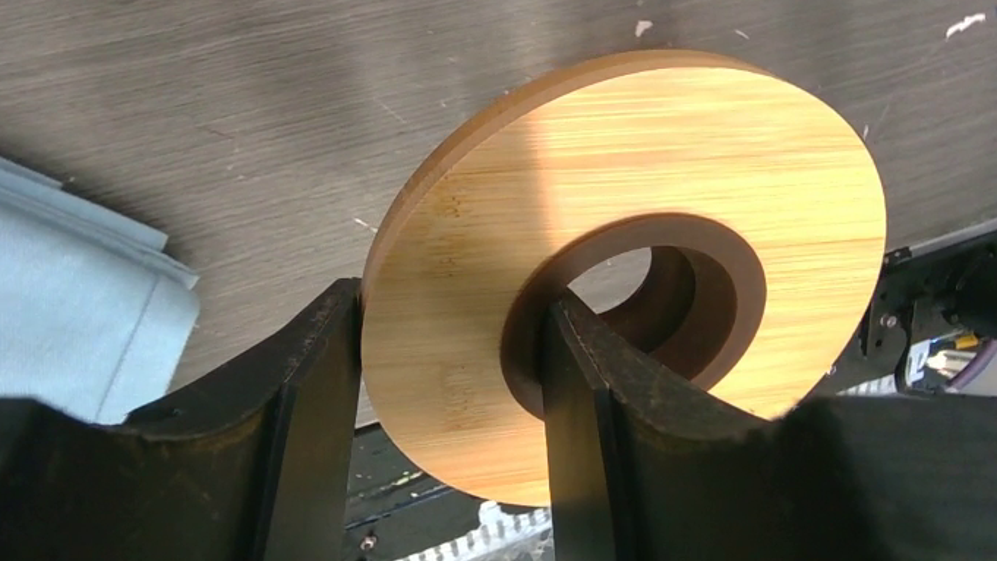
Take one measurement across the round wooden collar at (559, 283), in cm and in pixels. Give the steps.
True size ≈ 11.2 cm
Opposite edges: (361, 360), (873, 164)
Size in pixels = √((873 - 361)² + (360 - 164)²) = 548 px
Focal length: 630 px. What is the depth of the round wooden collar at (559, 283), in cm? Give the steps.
Distance = focal length · true size / size in pixels = 630 · 11.2 / 548 = 12.9 cm
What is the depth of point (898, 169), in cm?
42.6
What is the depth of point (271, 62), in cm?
29.0
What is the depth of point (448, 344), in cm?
13.3
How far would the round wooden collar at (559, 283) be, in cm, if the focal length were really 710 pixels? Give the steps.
Distance = focal length · true size / size in pixels = 710 · 11.2 / 548 = 14.5 cm
